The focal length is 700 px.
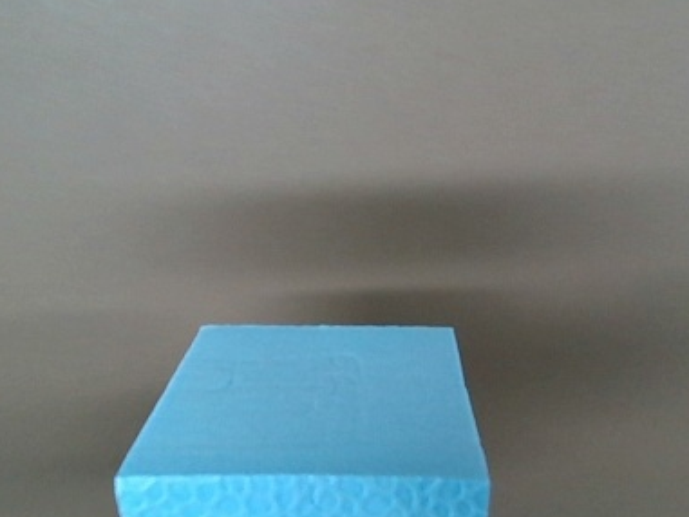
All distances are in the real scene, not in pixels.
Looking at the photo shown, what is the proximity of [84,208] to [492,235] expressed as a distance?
0.15m

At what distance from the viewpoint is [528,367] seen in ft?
0.94

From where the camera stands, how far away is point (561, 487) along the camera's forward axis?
0.989 feet

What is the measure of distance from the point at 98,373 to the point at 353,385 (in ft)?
0.54

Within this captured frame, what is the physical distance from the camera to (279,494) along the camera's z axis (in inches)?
4.62

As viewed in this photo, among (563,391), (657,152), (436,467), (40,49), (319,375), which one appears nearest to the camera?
(436,467)

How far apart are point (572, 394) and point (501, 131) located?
11.5 centimetres

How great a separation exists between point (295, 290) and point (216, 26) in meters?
0.10

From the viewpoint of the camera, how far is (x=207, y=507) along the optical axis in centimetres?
11.8

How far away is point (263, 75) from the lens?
0.831 feet

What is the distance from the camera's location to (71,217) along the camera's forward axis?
0.26 metres

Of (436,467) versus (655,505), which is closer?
(436,467)

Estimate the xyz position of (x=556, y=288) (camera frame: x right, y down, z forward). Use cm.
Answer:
(8.5, 1.2, 28.0)

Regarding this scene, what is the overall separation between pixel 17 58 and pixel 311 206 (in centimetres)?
11.6

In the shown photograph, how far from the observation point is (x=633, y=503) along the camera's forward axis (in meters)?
0.31

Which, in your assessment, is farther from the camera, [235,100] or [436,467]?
[235,100]

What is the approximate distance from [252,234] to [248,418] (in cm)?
14.0

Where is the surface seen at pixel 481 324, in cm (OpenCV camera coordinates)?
(5.5, 2.7, 28.1)

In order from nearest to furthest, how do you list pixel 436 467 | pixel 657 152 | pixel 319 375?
pixel 436 467 < pixel 319 375 < pixel 657 152

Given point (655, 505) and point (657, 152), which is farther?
point (655, 505)

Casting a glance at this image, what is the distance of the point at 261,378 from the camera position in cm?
14.9

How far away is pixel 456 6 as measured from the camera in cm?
25.1

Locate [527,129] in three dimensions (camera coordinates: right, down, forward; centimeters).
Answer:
(6.9, -4.9, 26.4)
